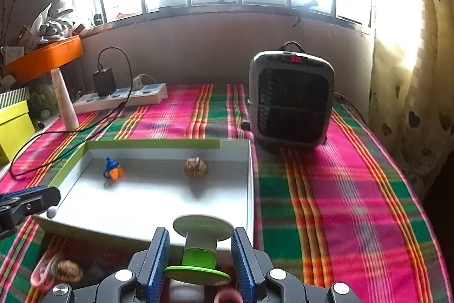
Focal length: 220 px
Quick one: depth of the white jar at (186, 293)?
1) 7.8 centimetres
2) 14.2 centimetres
2) 14.2 centimetres
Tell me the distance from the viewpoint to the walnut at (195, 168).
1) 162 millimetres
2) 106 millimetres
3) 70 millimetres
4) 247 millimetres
4) 247 millimetres
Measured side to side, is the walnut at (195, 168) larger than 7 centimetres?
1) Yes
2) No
2) No
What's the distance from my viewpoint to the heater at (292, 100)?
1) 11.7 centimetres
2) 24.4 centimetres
2) 24.4 centimetres
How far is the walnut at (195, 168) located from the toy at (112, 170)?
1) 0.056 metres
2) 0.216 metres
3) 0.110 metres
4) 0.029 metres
3) 0.110 metres
